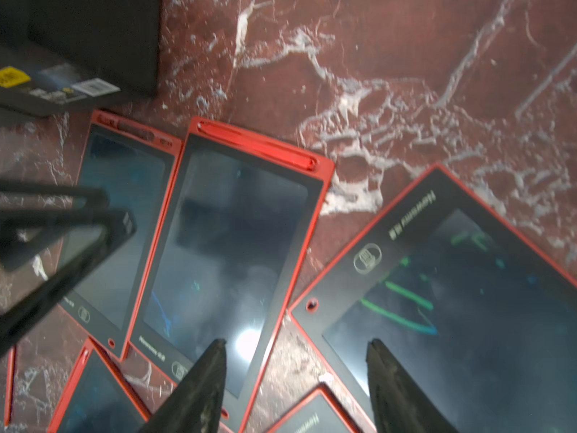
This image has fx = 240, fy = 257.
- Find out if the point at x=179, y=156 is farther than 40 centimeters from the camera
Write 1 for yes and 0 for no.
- 0
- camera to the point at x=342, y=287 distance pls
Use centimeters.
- Its depth is about 17.3 centimeters.
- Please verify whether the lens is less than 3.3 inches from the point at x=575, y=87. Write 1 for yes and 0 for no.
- 0
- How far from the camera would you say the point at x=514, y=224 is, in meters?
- It's about 0.139 meters away.
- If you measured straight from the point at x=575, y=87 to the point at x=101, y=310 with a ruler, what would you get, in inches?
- approx 16.7 inches
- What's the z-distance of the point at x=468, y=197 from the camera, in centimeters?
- About 14.5 centimeters from the camera.
